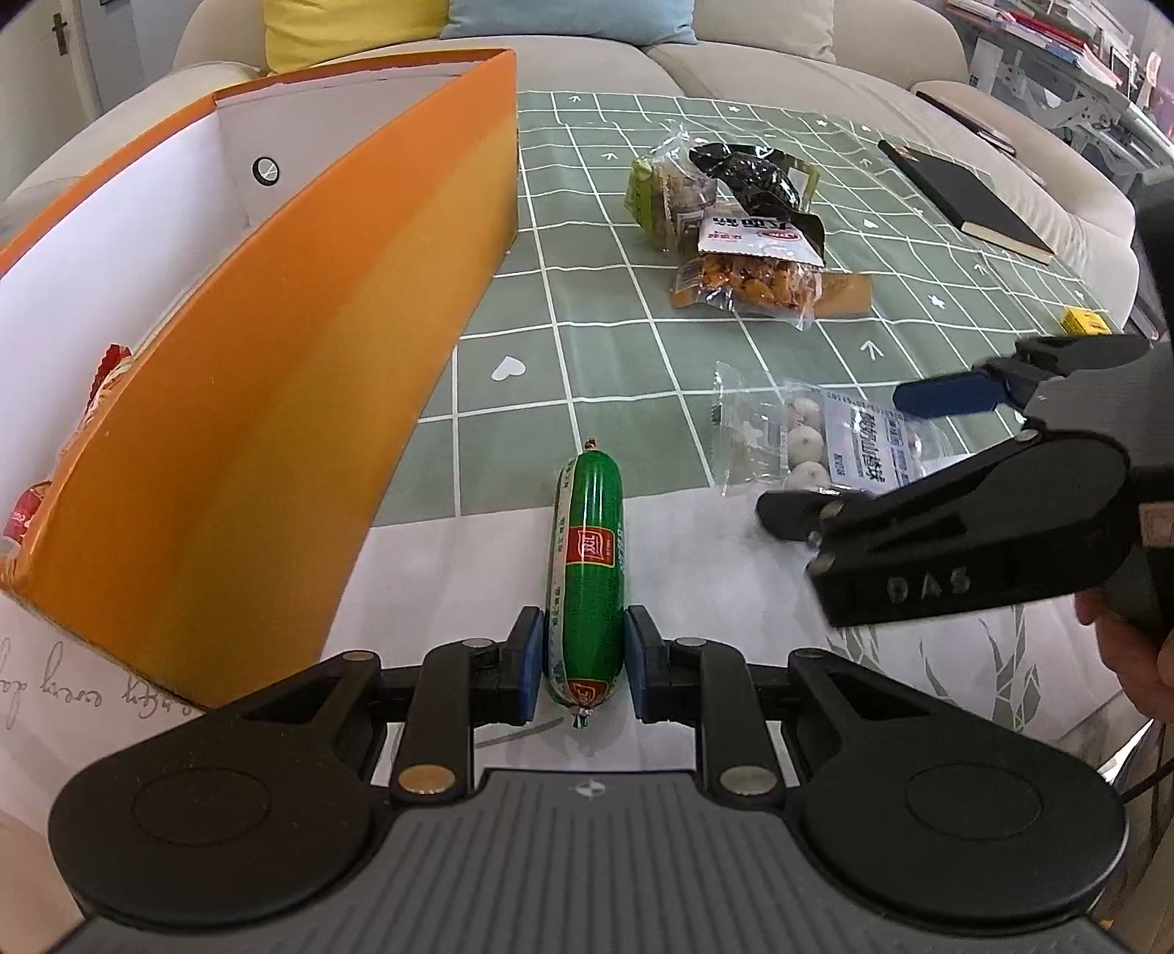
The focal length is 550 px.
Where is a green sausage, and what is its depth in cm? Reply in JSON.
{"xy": [588, 558], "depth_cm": 15.1}
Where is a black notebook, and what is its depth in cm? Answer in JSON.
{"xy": [969, 199], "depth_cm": 41.2}
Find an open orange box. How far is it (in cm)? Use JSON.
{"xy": [294, 353], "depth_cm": 11.8}
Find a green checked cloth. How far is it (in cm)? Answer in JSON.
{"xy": [588, 331], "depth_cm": 24.7}
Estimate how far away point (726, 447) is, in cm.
21.3
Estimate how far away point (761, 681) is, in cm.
9.3
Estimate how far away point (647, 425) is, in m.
0.217
